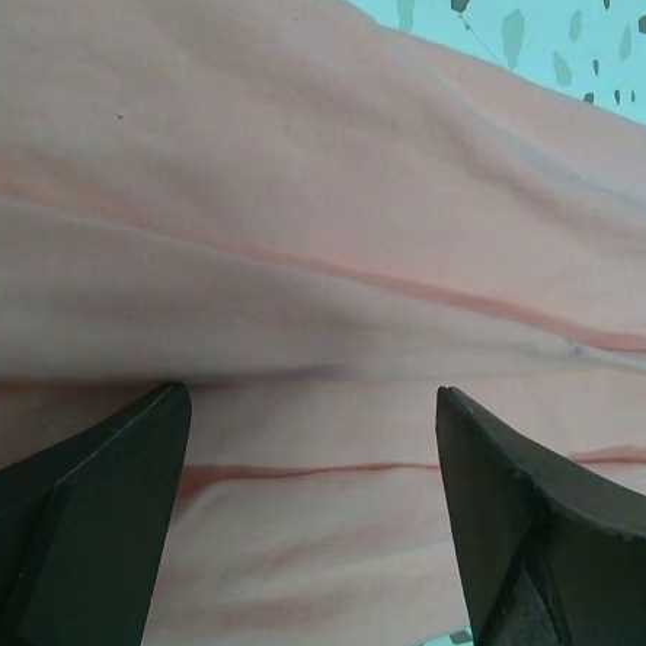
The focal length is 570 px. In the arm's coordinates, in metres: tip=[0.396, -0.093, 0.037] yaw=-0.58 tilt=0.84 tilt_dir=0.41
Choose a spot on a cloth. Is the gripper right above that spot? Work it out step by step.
Cloth: pixel (153, 168)
Where the gripper would land: (275, 377)
Offset right in the image ≈ -0.032 m
Offset up in the image ≈ 0.058 m
Image right, in the arm's axes = (cos(yaw), sin(yaw)) = (cos(-0.58), sin(-0.58)) = (0.836, -0.548)
Image up, in the arm's axes = (-sin(yaw), cos(yaw)) = (0.548, 0.836)
Move = offset right · image right + offset up · image up = -0.032 · (0.836, -0.548) + 0.058 · (0.548, 0.836) = (0.005, 0.066) m
Goal = tip + move = (0.396, -0.093) + (0.005, 0.066) = (0.401, -0.027) m
Distance to move = √(0.005² + 0.066²) = 0.066 m
Lined up (within 0.02 m)? 0.066 ≥ 0.02, so no
